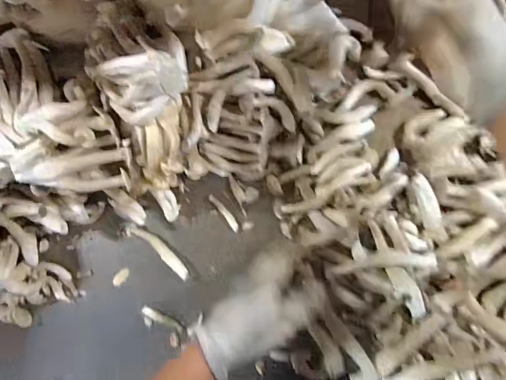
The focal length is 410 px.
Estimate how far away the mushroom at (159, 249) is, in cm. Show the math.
Edge pixels: (132, 225), (189, 278)
Real size ≈ 10.1 cm
Size in pixels = √((189 - 132)² + (278 - 225)²) = 78 px
Distance from the camera = focal length × real size / size in pixels = 410 × 10.1 / 78 = 53.1 cm
